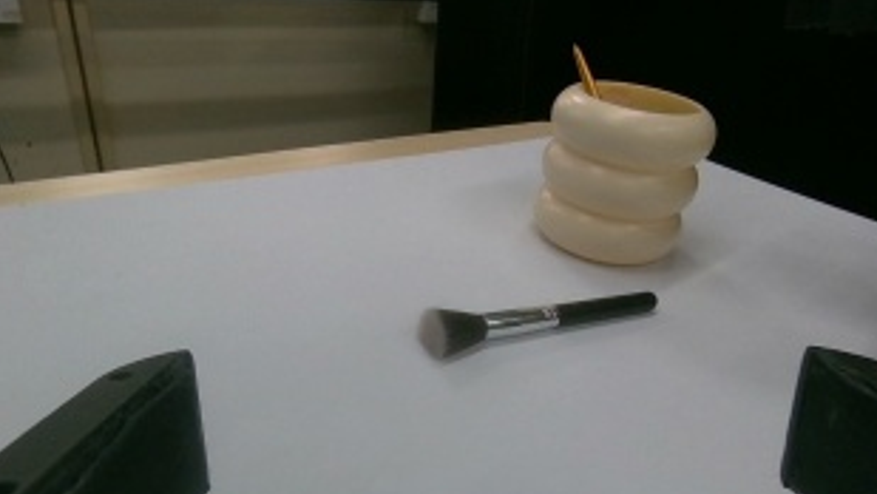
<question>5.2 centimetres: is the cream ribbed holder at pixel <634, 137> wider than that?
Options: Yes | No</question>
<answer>Yes</answer>
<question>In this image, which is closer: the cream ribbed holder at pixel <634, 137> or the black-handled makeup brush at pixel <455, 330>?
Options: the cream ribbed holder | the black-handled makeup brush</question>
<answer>the black-handled makeup brush</answer>
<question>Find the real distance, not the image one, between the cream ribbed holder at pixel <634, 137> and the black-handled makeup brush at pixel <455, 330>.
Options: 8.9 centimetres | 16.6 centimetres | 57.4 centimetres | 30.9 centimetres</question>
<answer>16.6 centimetres</answer>
